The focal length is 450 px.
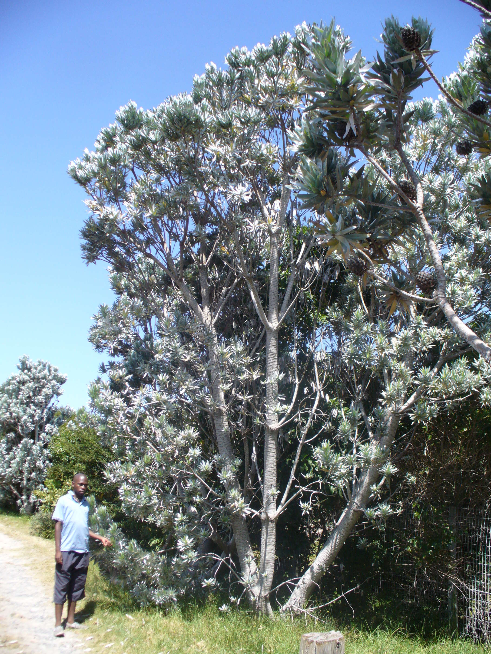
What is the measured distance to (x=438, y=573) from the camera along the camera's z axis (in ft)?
19.7

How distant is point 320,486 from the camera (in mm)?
6238

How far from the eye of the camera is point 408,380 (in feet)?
16.9

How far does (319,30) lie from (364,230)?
1.65 meters

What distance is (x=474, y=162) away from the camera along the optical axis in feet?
20.5

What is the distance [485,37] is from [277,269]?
11.8ft

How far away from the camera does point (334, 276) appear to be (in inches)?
278

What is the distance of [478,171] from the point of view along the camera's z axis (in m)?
6.17

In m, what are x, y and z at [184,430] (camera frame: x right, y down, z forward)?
(-0.83, 1.42, 6.12)

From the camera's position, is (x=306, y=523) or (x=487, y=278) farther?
(x=306, y=523)

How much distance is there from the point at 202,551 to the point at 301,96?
23.0ft

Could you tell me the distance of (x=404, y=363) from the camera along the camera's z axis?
5.61 metres

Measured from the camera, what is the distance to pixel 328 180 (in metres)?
3.65

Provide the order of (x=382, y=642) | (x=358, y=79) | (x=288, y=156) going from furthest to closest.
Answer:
(x=288, y=156) > (x=382, y=642) > (x=358, y=79)

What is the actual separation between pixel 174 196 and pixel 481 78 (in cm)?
397

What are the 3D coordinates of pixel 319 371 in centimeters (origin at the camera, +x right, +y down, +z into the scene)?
(114, 68, 690)

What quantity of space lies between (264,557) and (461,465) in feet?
9.68

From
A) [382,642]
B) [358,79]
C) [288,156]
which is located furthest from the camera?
[288,156]

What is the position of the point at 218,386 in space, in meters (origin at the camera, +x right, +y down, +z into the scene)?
(-0.38, 0.83, 6.29)

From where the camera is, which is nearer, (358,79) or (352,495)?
(358,79)

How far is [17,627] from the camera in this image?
204 inches

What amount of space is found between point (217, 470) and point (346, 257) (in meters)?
3.85

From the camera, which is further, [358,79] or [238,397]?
[238,397]
